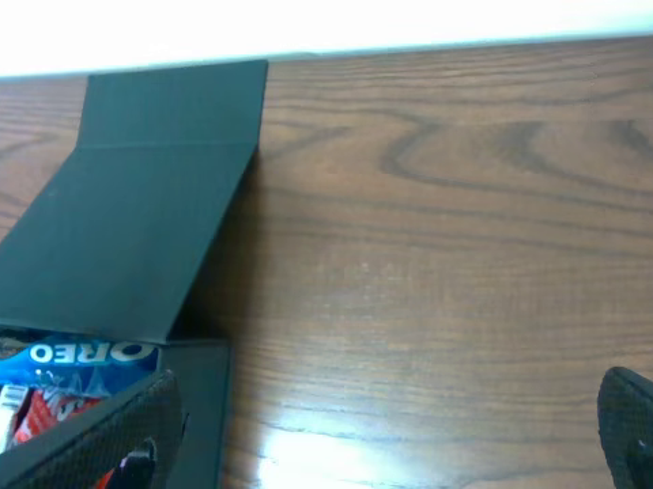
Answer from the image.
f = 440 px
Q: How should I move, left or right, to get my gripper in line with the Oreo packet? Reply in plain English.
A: The answer is left.
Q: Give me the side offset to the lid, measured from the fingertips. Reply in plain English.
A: Just about 8.8 inches to the left.
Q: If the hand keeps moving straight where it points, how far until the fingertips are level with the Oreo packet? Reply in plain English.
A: Approximately 6.7 inches.
